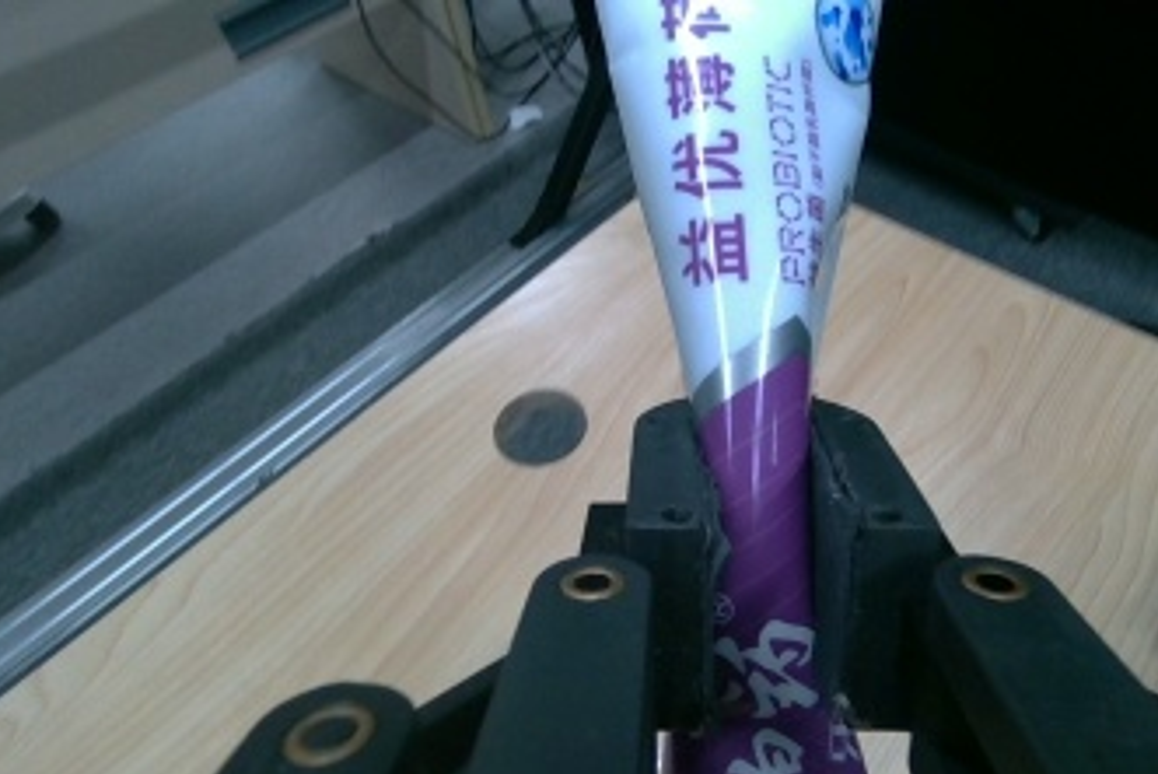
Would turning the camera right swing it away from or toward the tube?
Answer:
toward
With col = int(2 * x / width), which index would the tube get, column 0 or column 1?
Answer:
column 1
